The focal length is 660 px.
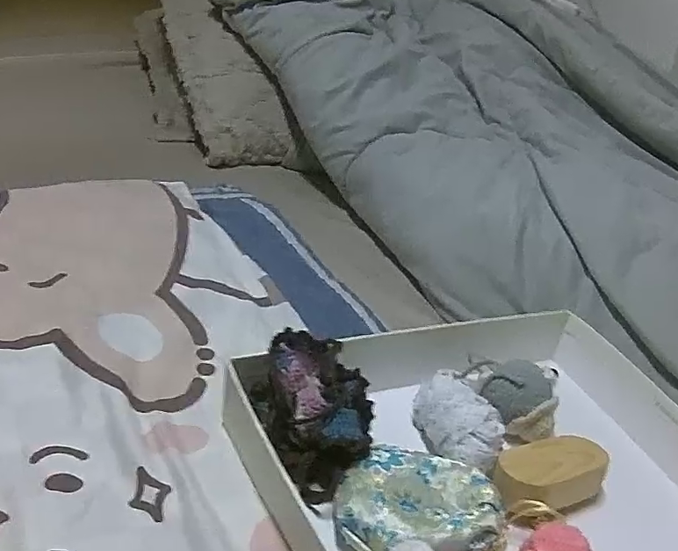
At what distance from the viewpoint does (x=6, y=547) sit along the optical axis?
28.9cm

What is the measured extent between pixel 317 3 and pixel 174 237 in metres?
0.464

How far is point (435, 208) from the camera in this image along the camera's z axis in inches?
26.31

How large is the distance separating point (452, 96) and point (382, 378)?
469 mm

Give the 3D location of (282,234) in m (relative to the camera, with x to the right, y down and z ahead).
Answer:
(-0.057, -0.042, 0.663)

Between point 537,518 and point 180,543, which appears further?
point 537,518

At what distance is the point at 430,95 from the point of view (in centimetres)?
79.9

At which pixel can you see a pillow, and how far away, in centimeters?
(219,88), 87.9 centimeters

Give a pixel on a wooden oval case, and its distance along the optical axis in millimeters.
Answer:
(552, 471), 384 millimeters

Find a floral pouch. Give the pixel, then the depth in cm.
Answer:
(417, 507), 34.0 cm

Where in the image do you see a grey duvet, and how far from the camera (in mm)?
(605, 159), 696 mm

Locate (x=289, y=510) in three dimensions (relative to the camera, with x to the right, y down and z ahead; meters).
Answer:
(-0.025, 0.121, 0.322)

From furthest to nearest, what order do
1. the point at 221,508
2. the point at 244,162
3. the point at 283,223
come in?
the point at 244,162, the point at 283,223, the point at 221,508

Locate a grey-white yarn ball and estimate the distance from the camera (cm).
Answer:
[458, 414], 40.8 cm

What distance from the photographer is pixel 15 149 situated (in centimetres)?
76.6

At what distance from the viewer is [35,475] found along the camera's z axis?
339 millimetres

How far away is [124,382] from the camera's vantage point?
1.387ft

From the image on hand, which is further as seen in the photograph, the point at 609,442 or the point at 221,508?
the point at 609,442

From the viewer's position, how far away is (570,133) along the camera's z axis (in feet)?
2.406

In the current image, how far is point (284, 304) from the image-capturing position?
529mm

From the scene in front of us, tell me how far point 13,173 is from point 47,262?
0.813ft

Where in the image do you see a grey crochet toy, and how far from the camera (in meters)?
(519, 387), 0.438 meters

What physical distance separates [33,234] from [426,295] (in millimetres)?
387
